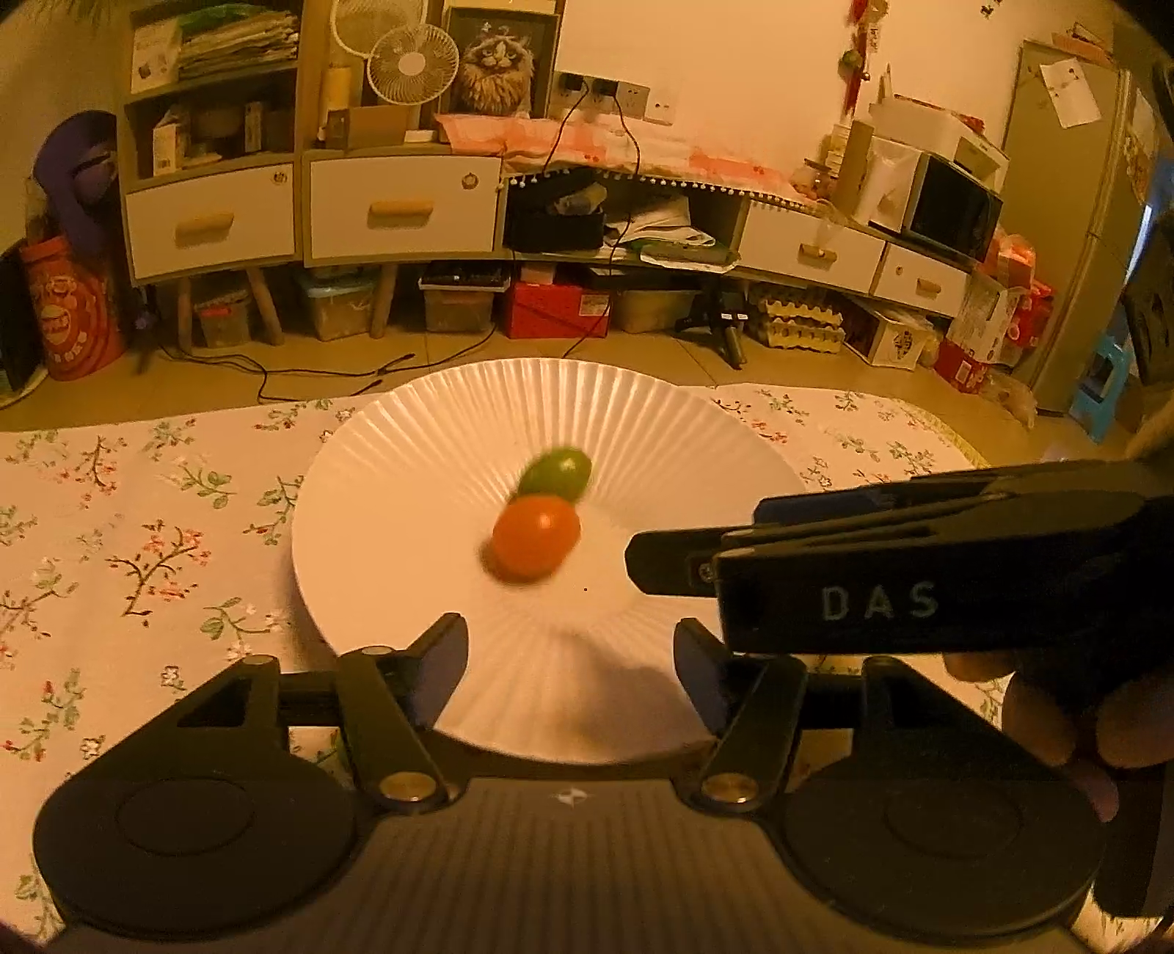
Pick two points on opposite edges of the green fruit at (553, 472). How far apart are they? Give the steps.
True span ≈ 2.9 cm
Edge pixels: (524, 469), (590, 477)
Span in the image = √((590 − 524)² + (477 − 469)²) = 66 px
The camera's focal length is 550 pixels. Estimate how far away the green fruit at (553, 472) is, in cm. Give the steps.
Distance = focal length × true span / span in the image = 550 × 2.9 / 66 = 24.2 cm
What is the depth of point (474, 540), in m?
0.226
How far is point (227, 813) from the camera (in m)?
0.047
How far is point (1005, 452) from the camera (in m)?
1.213
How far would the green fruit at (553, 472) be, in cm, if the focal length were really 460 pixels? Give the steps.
Distance = focal length × true span / span in the image = 460 × 2.9 / 66 = 20.2 cm
